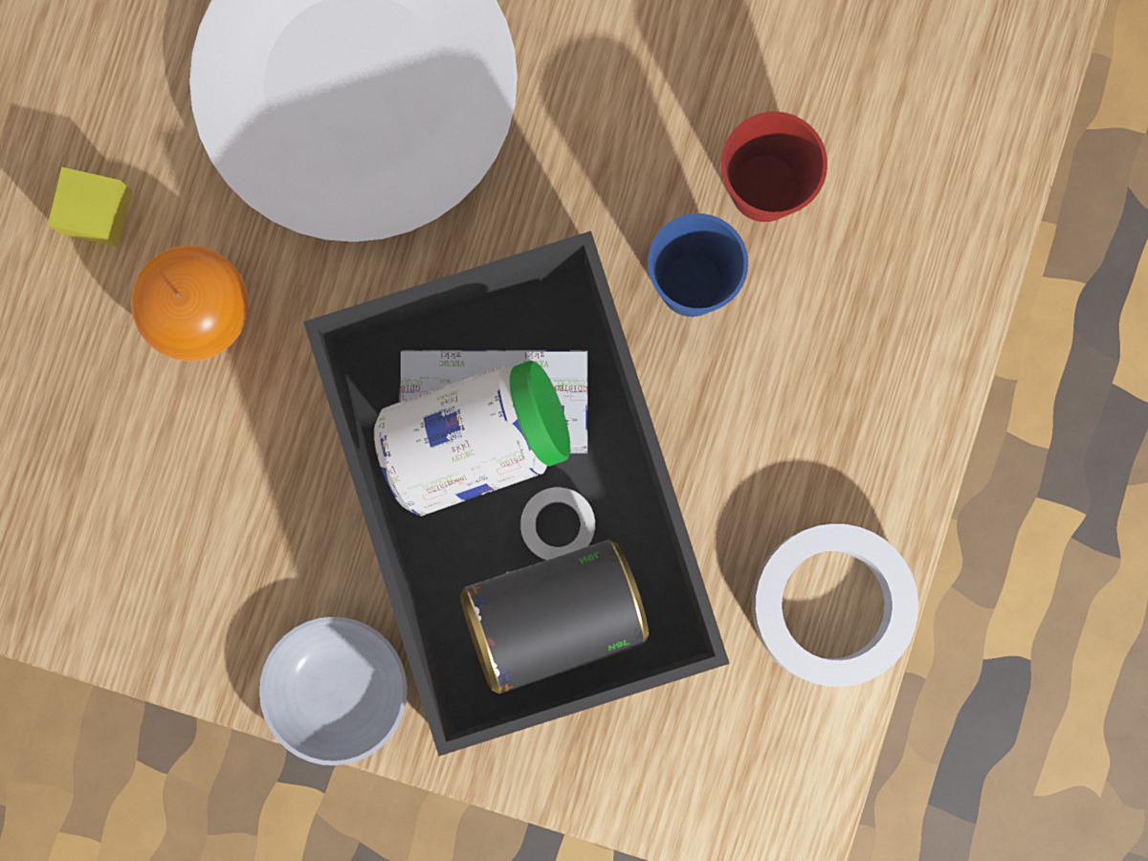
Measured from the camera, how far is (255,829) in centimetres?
232.2

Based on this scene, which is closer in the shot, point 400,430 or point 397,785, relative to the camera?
point 400,430

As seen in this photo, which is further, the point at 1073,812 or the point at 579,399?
the point at 1073,812

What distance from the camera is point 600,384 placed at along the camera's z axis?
171.4 cm

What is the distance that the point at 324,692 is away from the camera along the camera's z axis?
5.579ft

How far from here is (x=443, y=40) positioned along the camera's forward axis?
1.730 metres

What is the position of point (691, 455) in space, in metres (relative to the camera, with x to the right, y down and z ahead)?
(0.083, 0.018, 1.713)

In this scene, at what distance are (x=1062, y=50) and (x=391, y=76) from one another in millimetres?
480

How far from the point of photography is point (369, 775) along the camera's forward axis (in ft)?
7.625

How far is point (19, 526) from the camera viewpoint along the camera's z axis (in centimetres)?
171.5

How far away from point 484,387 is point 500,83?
266mm

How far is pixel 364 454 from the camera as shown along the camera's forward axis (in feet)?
5.465

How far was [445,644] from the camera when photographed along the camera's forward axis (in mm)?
1703

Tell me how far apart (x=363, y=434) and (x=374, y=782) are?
70.4cm

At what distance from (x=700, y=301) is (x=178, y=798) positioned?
888 millimetres

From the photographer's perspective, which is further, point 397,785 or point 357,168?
point 397,785

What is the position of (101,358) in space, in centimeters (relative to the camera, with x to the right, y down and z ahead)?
(-33.6, -5.1, 172.2)
